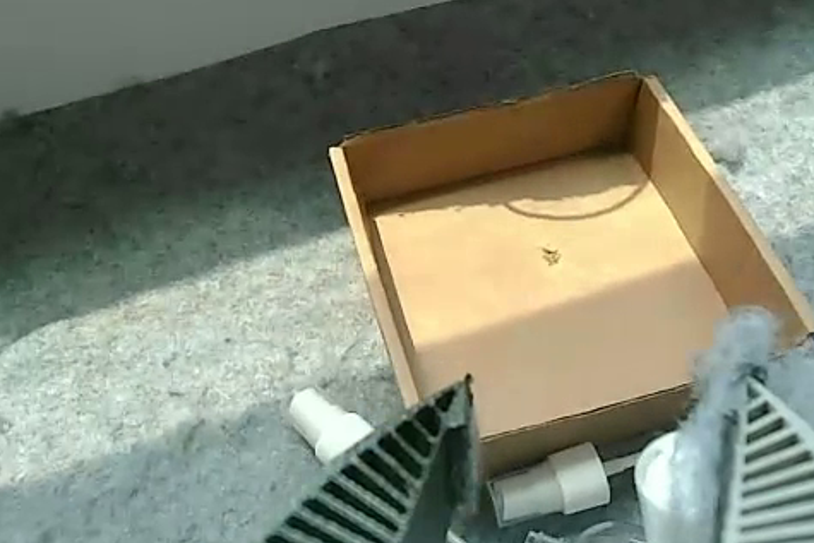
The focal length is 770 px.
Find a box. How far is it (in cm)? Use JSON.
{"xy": [545, 274], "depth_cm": 33.9}
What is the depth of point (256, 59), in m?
0.421
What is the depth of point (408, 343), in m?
0.317
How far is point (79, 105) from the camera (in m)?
0.403
